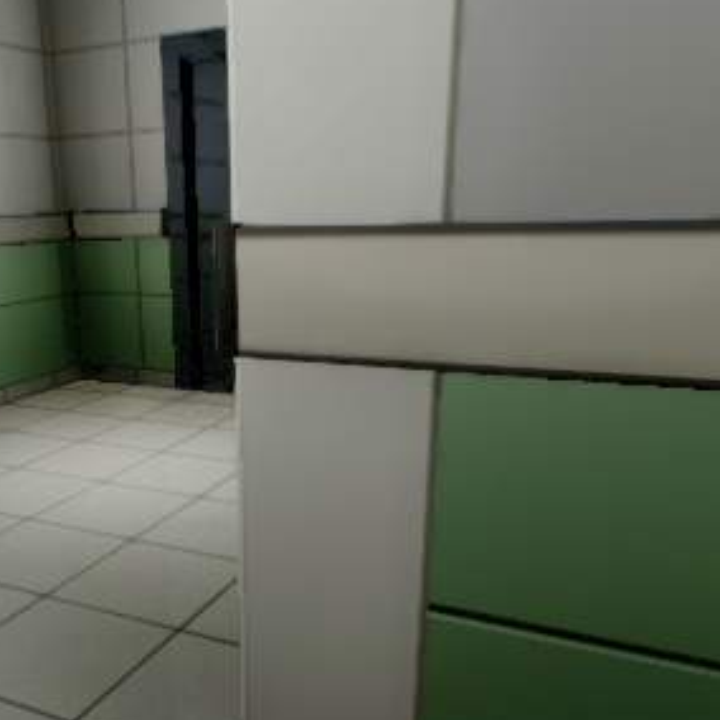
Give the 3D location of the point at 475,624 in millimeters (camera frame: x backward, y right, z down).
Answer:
(-1172, 156, 384)

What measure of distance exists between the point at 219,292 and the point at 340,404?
0.23 metres

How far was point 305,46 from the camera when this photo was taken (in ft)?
3.56

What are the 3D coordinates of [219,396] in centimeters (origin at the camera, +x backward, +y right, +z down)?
(-512, -92, 25)

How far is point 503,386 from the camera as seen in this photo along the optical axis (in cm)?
111

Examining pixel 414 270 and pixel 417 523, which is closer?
pixel 414 270

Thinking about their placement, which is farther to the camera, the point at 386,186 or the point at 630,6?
the point at 386,186

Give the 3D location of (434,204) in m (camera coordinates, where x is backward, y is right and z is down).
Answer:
(-1.07, 0.08, -0.18)

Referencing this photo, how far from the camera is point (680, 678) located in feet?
3.60

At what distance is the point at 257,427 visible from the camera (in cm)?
120

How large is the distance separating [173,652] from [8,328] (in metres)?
3.43

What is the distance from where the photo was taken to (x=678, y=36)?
0.99m

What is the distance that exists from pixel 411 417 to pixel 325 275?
0.73ft

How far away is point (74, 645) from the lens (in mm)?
2097

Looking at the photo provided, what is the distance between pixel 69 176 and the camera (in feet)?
17.5

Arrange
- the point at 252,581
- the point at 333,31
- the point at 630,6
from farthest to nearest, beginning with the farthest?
1. the point at 252,581
2. the point at 333,31
3. the point at 630,6

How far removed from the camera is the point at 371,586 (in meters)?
1.18

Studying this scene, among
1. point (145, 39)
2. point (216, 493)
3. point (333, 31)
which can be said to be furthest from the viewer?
point (145, 39)

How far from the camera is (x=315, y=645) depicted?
4.04ft

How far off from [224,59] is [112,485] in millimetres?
2757

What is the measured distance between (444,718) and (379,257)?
0.69 metres

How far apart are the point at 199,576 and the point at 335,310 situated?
5.69 ft

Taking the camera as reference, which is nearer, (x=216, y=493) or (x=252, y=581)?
(x=252, y=581)
